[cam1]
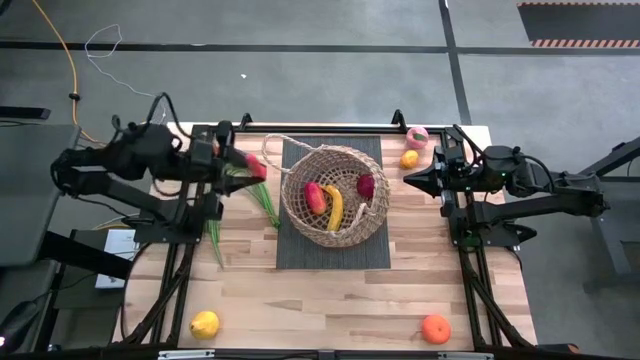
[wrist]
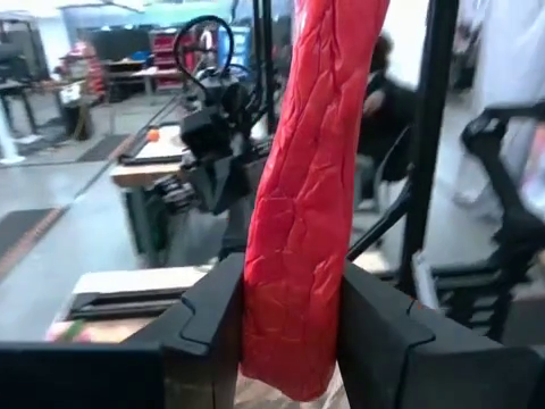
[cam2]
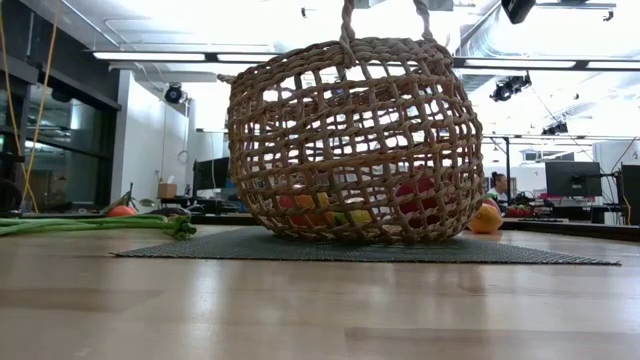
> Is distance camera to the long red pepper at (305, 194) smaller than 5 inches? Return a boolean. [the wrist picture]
True
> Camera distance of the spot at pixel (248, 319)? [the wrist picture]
3.5 inches
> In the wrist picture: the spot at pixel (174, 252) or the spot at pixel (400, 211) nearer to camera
The spot at pixel (400, 211)
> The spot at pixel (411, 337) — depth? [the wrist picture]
2.4 inches
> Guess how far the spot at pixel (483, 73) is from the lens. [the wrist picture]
123.3 inches
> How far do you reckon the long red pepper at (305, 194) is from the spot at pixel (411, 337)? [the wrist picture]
1.5 inches
